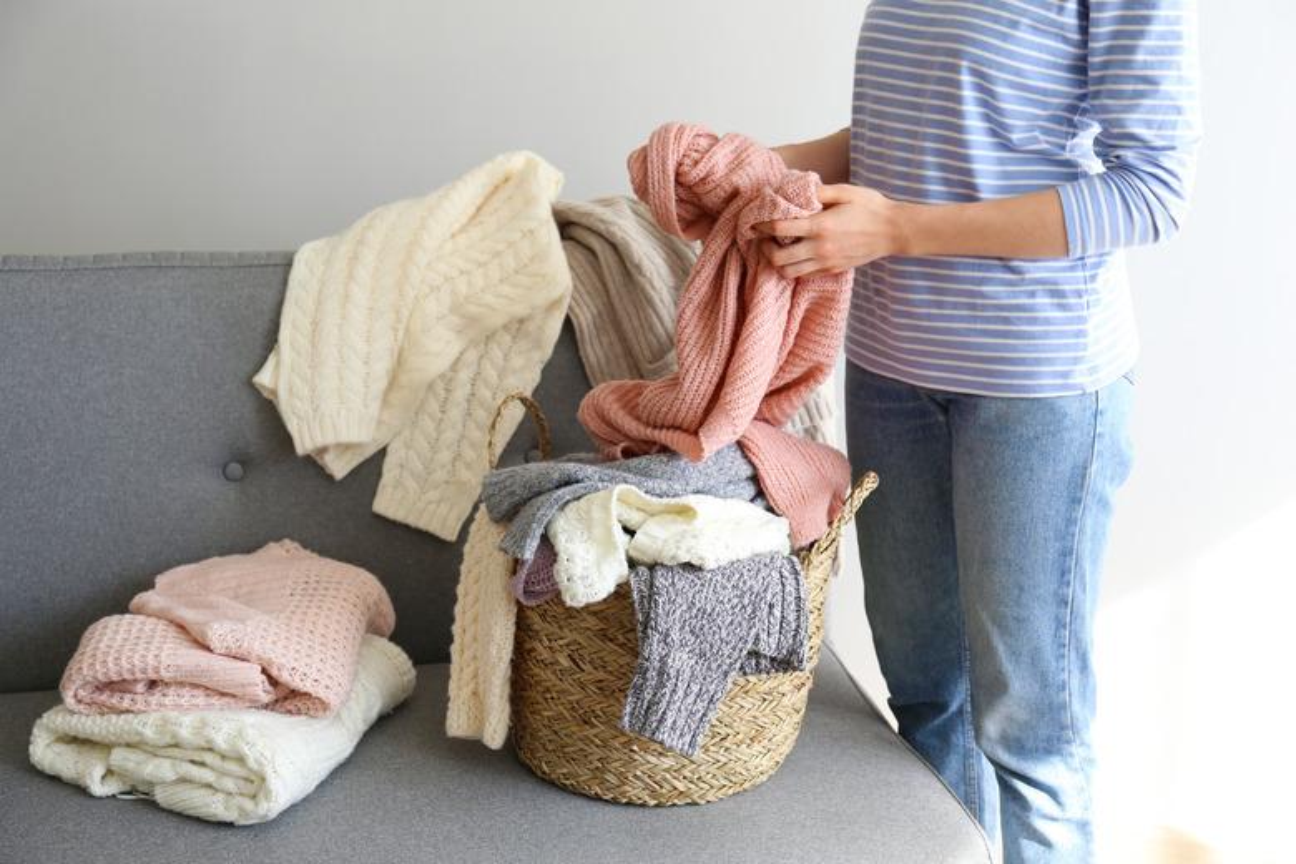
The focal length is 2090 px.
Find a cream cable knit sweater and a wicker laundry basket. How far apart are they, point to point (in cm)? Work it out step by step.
Cream cable knit sweater: at (422, 336), depth: about 271.2 cm
Wicker laundry basket: at (602, 673), depth: about 235.4 cm
Difference in the image plane: about 46.3 cm
Depth difference = 271.2 - 235.4 = 35.8 cm
Straight-line distance = sqrt(difference in the image plane^2 + depth difference^2) = sqrt(46.3^2 + 35.8^2) = 58.5 cm
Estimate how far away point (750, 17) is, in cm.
308.4
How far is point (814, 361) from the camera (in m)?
2.462
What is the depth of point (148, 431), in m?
2.687
